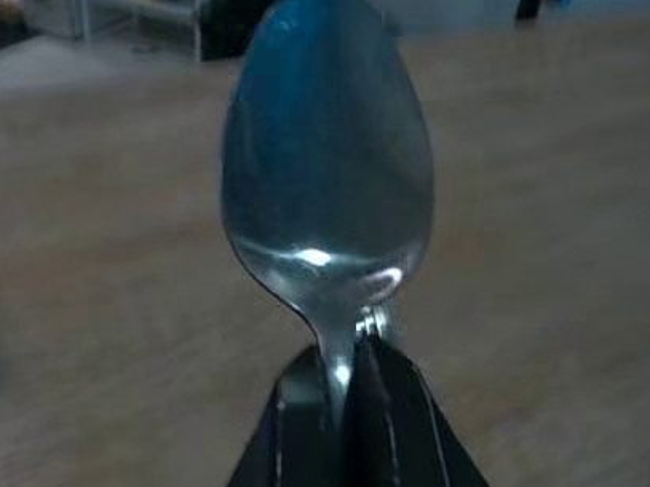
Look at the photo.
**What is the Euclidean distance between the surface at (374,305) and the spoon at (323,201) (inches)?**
~0.8 in.

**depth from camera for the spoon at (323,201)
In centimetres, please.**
~11.6 cm.

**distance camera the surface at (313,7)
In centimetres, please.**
~12.7 cm.

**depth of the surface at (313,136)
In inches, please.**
~4.7 in.

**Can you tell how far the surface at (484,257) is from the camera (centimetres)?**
~36.9 cm.

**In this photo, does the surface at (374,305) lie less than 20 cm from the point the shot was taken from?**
Yep.

